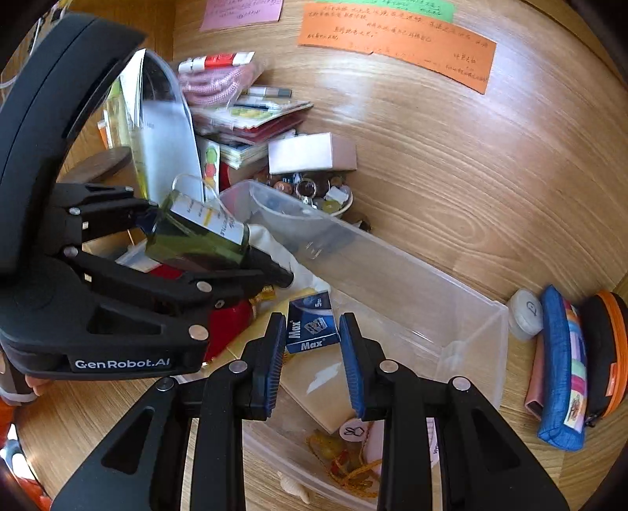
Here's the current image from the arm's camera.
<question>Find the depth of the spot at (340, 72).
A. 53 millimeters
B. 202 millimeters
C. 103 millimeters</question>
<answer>B</answer>
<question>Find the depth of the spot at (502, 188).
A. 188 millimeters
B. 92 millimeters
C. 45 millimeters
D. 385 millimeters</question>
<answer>A</answer>
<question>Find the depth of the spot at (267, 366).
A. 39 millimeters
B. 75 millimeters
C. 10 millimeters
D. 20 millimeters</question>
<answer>B</answer>
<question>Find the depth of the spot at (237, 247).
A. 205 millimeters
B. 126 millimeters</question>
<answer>B</answer>
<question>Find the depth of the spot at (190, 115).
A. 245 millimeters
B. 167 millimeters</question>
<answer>B</answer>
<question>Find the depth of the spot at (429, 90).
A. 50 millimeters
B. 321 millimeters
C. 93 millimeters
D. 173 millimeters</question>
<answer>D</answer>
